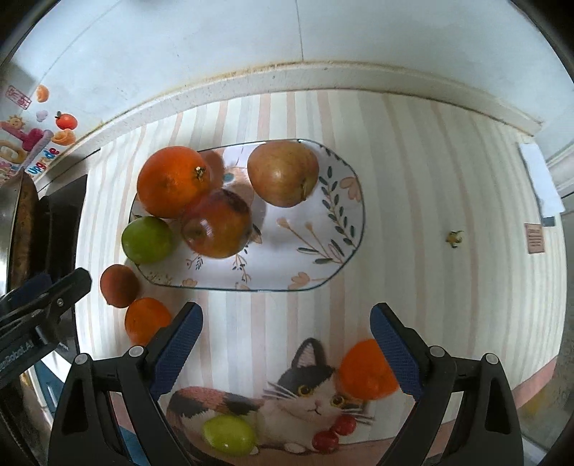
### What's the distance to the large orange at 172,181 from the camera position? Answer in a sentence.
The large orange at 172,181 sits about 18.1 centimeters away.

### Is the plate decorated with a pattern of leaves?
Yes, it is.

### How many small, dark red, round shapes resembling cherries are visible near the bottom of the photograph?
There are two small, dark red, round shapes.

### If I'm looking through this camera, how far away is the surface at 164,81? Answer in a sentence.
The depth is 22.6 centimeters.

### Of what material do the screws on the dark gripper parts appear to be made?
Metal.

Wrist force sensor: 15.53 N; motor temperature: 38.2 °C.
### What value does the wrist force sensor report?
15.53 N.

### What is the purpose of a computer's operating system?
An operating system manages a computer's hardware and allows other programs to run.

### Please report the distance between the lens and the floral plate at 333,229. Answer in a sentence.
I'd say 21.7 centimeters.

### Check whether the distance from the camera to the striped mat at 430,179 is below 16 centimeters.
Nope

